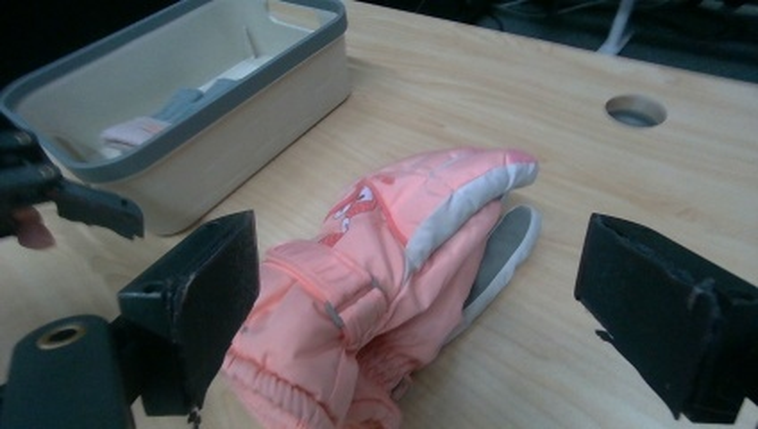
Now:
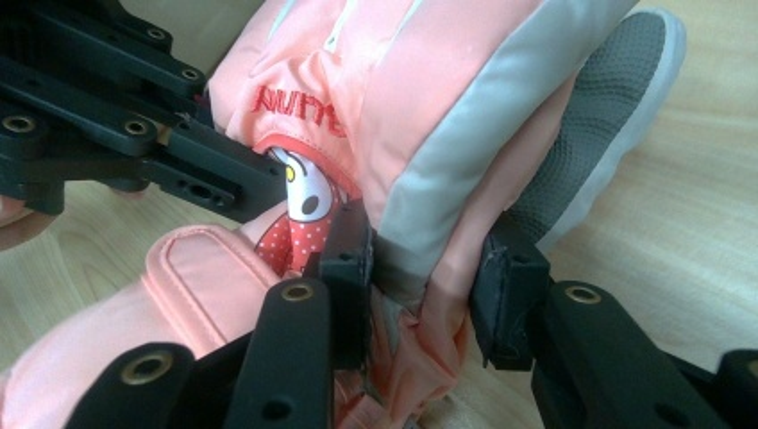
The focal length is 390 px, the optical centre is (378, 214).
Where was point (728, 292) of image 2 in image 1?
[571, 334]
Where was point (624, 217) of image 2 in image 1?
[522, 293]
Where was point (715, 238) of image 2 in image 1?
[565, 307]
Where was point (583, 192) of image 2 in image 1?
[502, 272]
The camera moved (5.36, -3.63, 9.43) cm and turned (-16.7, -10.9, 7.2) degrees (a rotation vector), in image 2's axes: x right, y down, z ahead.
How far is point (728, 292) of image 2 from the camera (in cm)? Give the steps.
Same point in image 1: (571, 334)
Lens distortion: small
Corrected for the turn = (571, 334) rotated by (16.7, 10.9, -7.2) degrees = (672, 192)
Disparity in y = 192 - 292 = -100 px
Pixels from centre = 192 - 214 = -22 px
Depth = (focal length * move down - pixels from centre * move ahead) / disparity = (390 * (-3.63) - (-22) * 9.43) / (-100) = (-1415.7 - (-207.46)) / (-100) = -1208.24 / (-100) = 12.1 cm
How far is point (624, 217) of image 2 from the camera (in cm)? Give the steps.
Same point in image 1: (522, 293)
Lens distortion: small
Corrected for the turn = (522, 293) rotated by (16.7, 10.9, -7.2) degrees = (615, 155)
Disparity in y = 155 - 217 = -62 px
Pixels from centre = 155 - 214 = -59 px
Depth = (focal length * move down - pixels from centre * move ahead) / disparity = (390 * (-3.63) - (-59) * 9.43) / (-62) = (-1415.7 - (-556.37)) / (-62) = -859.33 / (-62) = 13.9 cm
